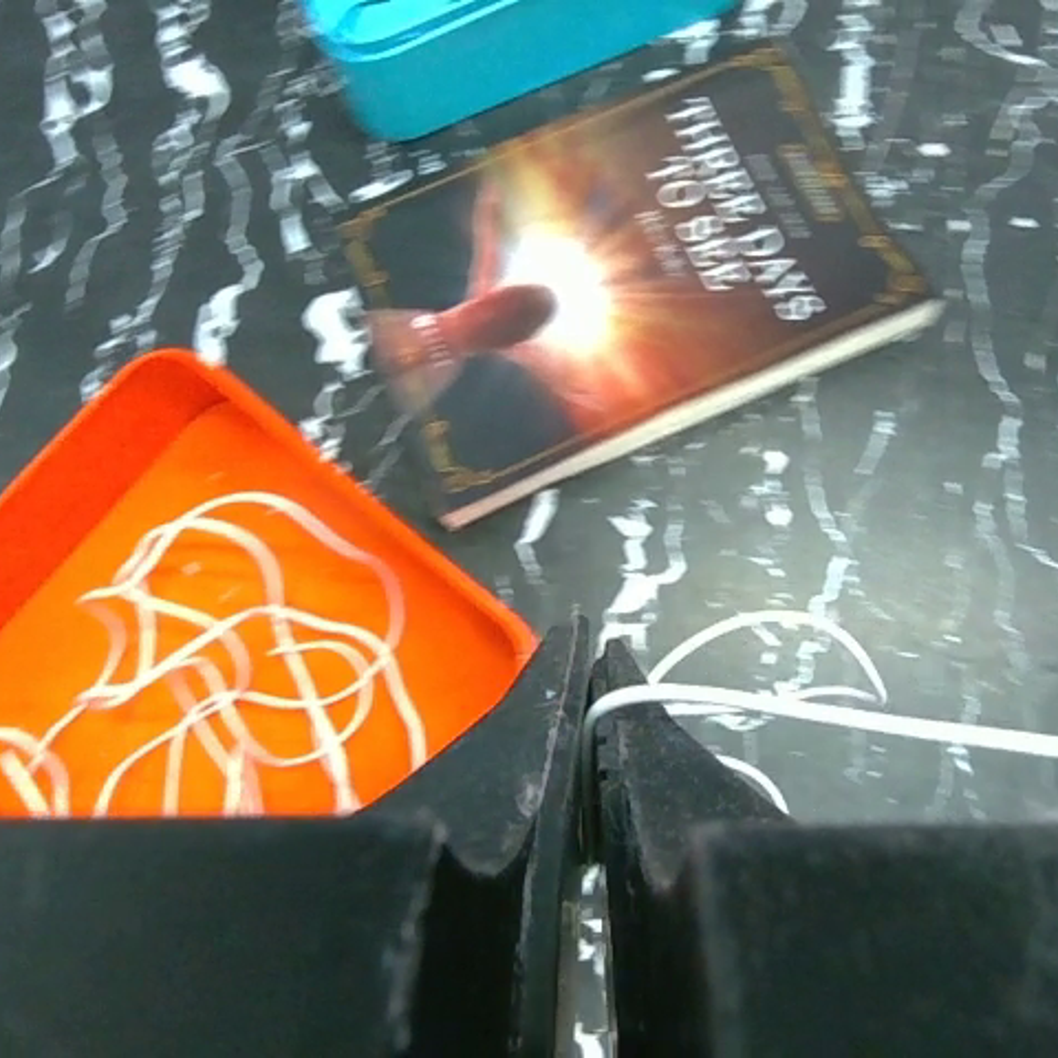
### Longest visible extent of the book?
close to 20.4 centimeters

